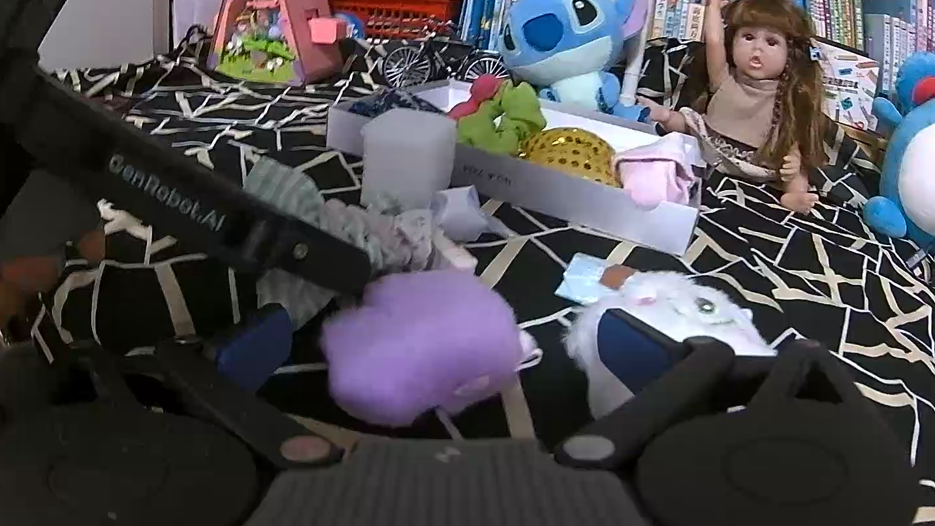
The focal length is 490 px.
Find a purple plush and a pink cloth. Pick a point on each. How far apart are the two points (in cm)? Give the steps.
Purple plush: pixel (430, 340), depth ≈ 16.0 cm
Pink cloth: pixel (655, 174), depth ≈ 32.8 cm
Difference in the image plane ≈ 16.7 cm
Depth difference = 32.8 - 16.0 = 16.8 cm
Distance = √(difference in the image plane² + depth difference²) = √(16.7² + 16.8²) = 23.7 cm
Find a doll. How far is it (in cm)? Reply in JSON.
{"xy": [757, 121], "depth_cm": 46.6}
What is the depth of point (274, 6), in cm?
61.9
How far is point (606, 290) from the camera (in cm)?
23.6
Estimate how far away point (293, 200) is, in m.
0.194
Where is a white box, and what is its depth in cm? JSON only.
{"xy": [543, 189], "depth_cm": 33.1}
